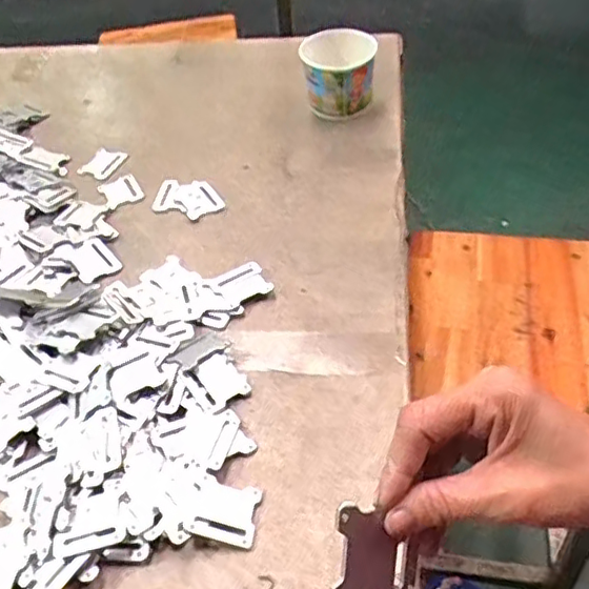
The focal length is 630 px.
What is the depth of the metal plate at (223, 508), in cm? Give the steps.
Edge pixels: (184, 511), (255, 530)
Real size ~ 5.3 cm
Size in pixels = sqrt((255 - 184)**2 + (530 - 511)**2) = 73 px
Distance = focal length * real size / size in pixels = 630 * 5.3 / 73 = 45.7 cm
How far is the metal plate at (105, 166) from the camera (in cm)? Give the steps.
Edge pixels: (76, 172), (128, 155)
Real size ~ 6.6 cm
Size in pixels = sqrt((128 - 76)**2 + (172 - 155)**2) = 55 px
Distance = focal length * real size / size in pixels = 630 * 6.6 / 55 = 75.6 cm
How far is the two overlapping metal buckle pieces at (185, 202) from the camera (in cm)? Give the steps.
Edge pixels: (152, 202), (225, 205)
Real size ~ 8.2 cm
Size in pixels = sqrt((225 - 152)**2 + (205 - 202)**2) = 73 px
Distance = focal length * real size / size in pixels = 630 * 8.2 / 73 = 70.8 cm
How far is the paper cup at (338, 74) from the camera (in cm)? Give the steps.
Edge pixels: (338, 28), (338, 119)
Real size ~ 11.2 cm
Size in pixels = 119 - 28 = 91 px
Distance = focal length * real size / size in pixels = 630 * 11.2 / 91 = 77.5 cm
